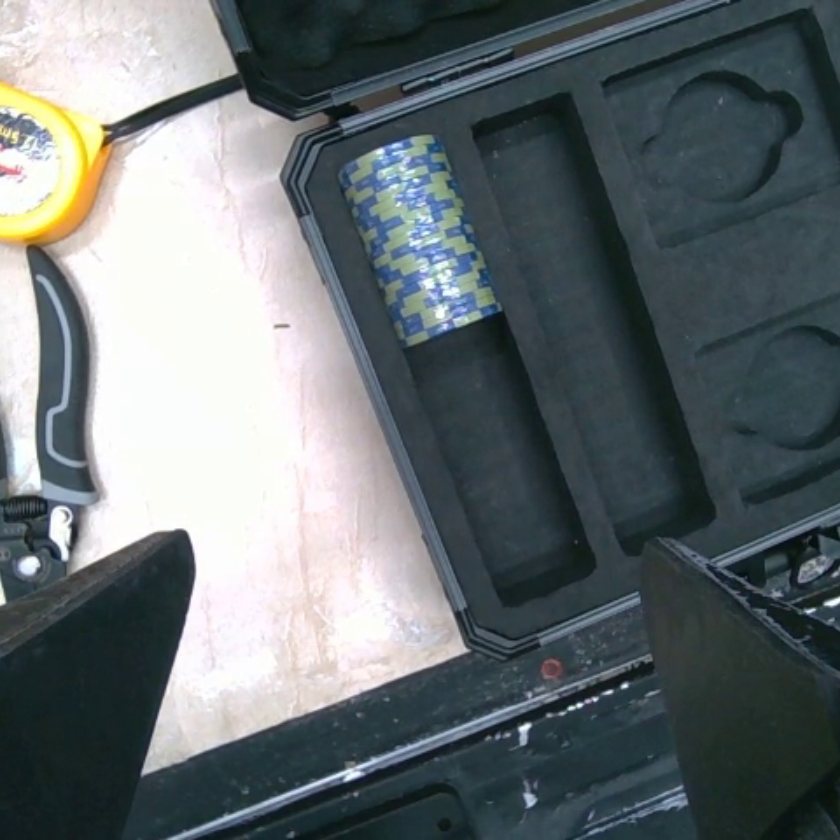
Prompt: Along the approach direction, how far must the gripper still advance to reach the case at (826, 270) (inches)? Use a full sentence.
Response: The axial distance from the jaws to the case at (826, 270) is 6.3 inches.

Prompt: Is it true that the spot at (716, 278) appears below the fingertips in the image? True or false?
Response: False.

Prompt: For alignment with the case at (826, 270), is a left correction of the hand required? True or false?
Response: False

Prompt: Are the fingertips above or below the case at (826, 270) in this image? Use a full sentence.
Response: The fingertips appear below the case at (826, 270) in the image.

